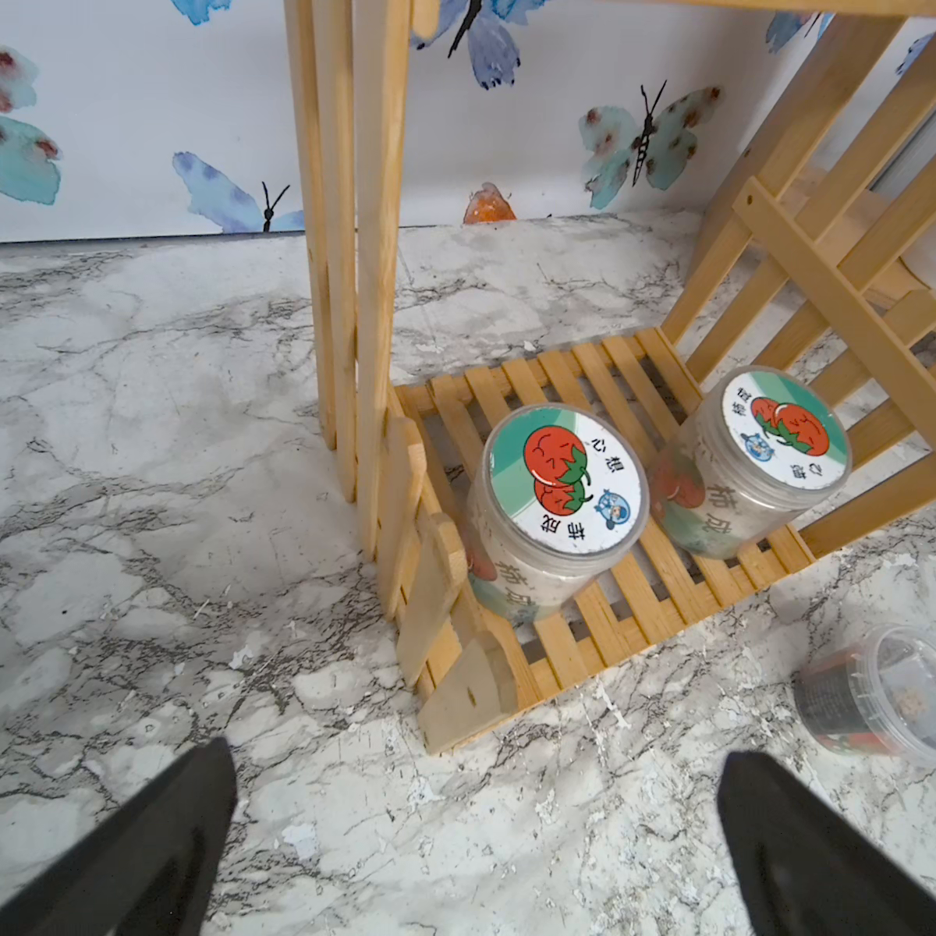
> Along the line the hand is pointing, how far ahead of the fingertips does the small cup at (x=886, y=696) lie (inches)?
about 5.6 inches
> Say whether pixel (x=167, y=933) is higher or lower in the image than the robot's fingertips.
lower
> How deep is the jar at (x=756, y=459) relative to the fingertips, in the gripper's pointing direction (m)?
about 0.187 metres
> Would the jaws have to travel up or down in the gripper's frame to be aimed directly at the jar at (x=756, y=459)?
down
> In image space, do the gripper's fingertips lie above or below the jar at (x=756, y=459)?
below
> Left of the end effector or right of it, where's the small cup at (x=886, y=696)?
right
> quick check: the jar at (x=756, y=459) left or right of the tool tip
right
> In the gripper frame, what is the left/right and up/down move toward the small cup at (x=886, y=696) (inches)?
8.8 inches to the right / 5.5 inches down
